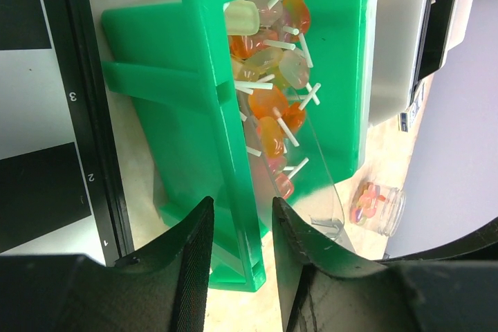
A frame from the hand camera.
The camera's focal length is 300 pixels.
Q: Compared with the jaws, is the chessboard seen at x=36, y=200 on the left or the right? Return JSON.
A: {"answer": "left"}
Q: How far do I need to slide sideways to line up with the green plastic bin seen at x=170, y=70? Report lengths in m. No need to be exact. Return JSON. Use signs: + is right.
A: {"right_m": -0.03}
